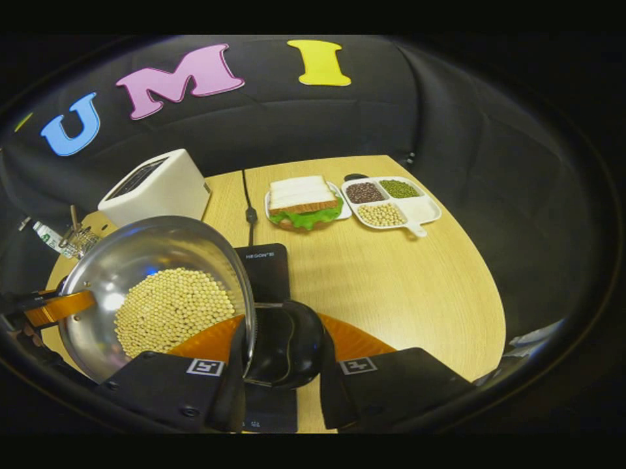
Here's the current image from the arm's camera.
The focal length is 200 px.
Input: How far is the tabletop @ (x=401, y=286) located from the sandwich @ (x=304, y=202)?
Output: Approximately 18.3 cm.
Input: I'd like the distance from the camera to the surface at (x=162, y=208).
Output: It's about 21.8 cm away.
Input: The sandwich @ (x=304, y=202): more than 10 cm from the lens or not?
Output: yes
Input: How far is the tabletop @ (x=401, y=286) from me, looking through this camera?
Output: The tabletop @ (x=401, y=286) sits about 21.9 cm away.
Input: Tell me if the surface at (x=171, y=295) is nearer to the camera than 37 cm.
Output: yes
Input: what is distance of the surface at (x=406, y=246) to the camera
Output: 26.3 cm from the camera.
